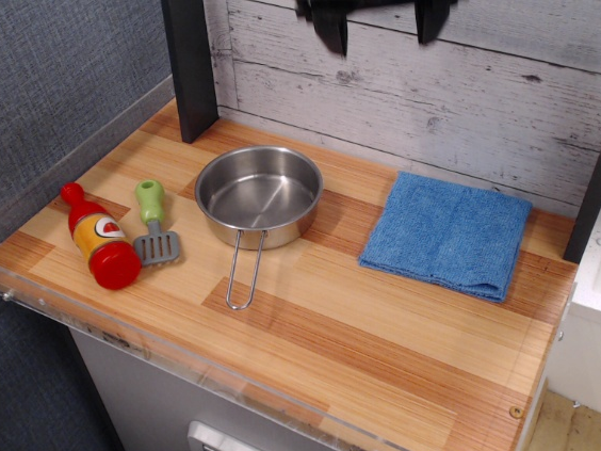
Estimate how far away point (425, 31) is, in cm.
40.1
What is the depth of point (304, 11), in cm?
38.6
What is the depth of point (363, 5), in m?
0.384
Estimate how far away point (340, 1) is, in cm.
38.2
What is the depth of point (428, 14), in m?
0.380
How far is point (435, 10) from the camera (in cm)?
37.6
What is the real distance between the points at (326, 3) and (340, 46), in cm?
3.9
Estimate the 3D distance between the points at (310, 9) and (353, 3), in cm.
2.5
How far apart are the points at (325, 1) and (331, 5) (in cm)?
0.8
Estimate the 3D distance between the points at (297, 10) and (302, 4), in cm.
0.5
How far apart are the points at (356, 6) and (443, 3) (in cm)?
5.1
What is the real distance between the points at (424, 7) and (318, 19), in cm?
6.2
